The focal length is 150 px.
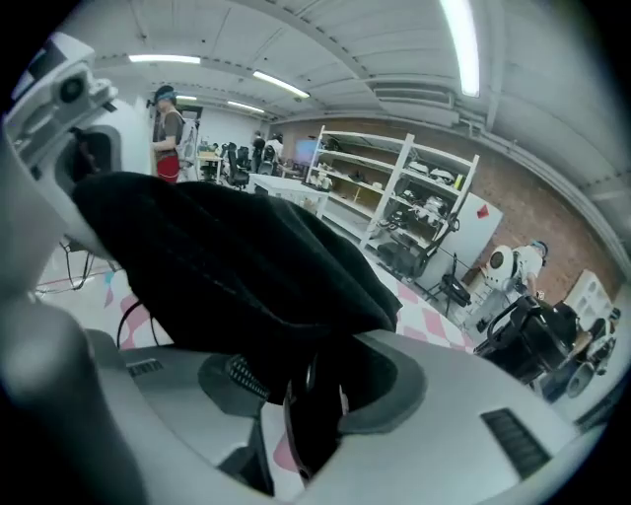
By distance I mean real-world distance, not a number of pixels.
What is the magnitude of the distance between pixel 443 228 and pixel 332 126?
3609 millimetres

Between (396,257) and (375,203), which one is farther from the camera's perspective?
(375,203)

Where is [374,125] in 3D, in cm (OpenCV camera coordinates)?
(128.5, -268.7, 250.4)

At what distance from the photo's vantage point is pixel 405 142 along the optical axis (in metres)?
1.70

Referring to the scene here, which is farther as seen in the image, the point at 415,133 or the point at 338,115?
the point at 338,115

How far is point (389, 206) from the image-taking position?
2.23 metres

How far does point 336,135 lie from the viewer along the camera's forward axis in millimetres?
2660

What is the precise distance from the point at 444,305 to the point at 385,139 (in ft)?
8.97

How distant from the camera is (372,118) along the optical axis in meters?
2.49

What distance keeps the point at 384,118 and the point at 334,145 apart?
1209mm

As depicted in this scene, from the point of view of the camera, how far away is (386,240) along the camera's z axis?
2.68 meters

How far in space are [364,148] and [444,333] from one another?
11.704 feet

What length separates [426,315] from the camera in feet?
0.96

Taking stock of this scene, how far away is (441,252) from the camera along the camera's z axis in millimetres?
1670

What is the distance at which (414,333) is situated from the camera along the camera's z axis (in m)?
0.24

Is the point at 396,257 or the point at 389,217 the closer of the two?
the point at 396,257

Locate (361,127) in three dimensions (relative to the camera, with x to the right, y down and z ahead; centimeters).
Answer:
(106.6, -279.1, 271.5)
